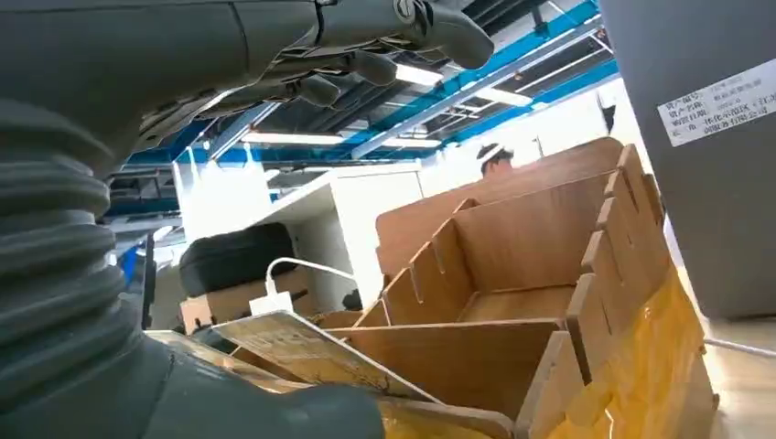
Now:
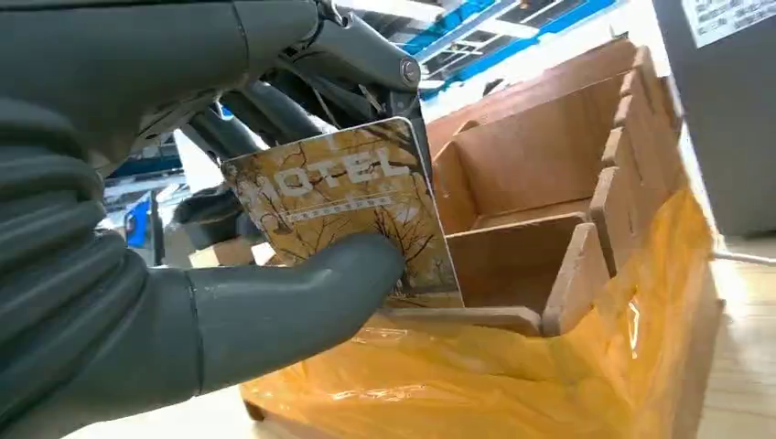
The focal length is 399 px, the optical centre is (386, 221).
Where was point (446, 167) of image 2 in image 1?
[443, 245]
